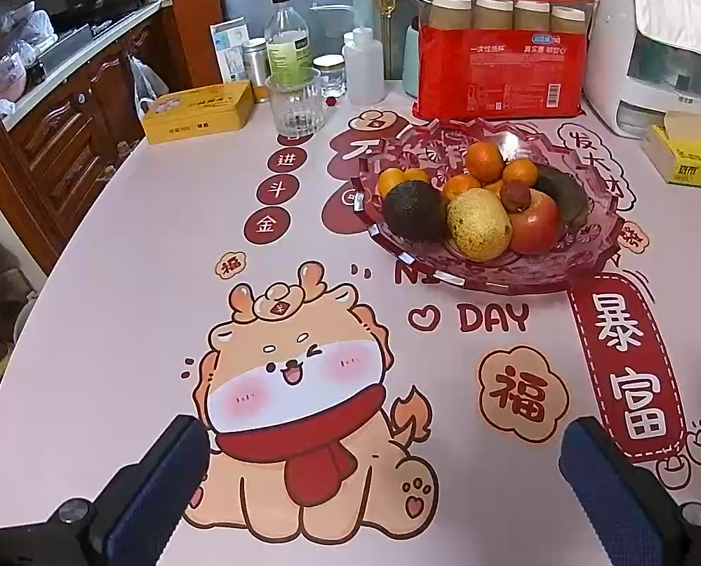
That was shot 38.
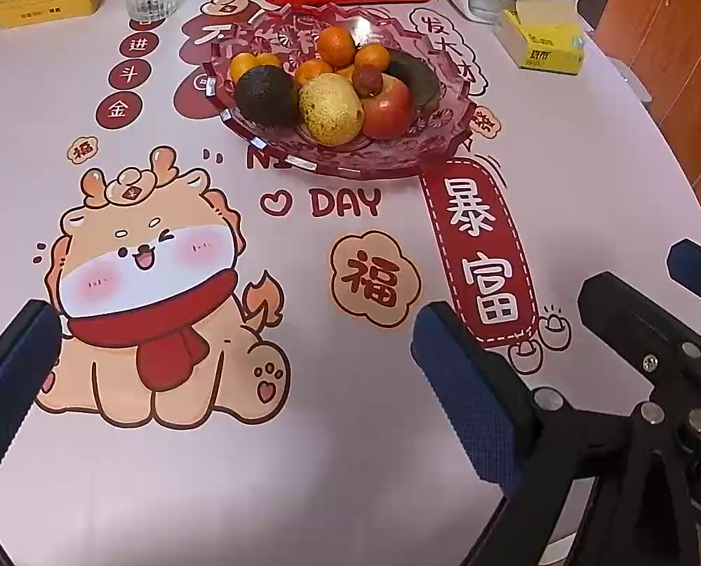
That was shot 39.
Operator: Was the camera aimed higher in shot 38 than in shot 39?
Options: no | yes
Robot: yes
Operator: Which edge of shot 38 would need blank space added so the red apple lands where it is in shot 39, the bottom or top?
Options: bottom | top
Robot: bottom
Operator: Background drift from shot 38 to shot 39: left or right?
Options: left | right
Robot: left
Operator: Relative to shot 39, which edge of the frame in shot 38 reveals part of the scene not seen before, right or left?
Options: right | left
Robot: left
